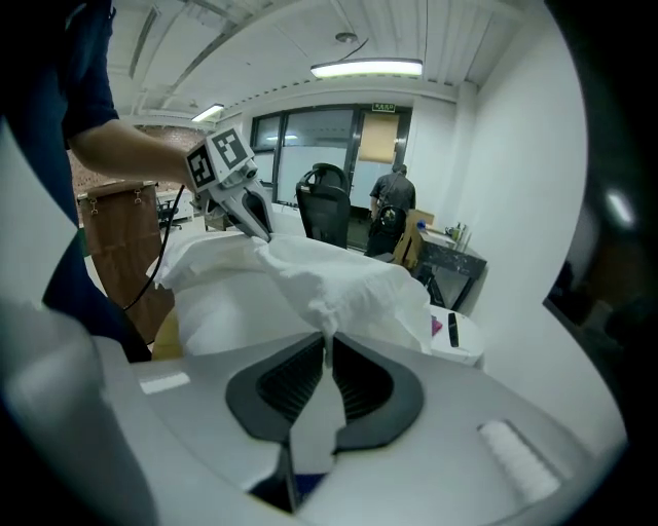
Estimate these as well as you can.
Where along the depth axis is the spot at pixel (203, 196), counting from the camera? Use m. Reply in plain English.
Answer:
0.20m, roughly.
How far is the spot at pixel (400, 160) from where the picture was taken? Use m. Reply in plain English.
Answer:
It's about 2.14m away.
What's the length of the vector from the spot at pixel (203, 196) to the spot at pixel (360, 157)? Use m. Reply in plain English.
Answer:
I get 2.82m.
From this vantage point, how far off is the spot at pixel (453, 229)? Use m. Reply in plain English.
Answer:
Around 1.37m.
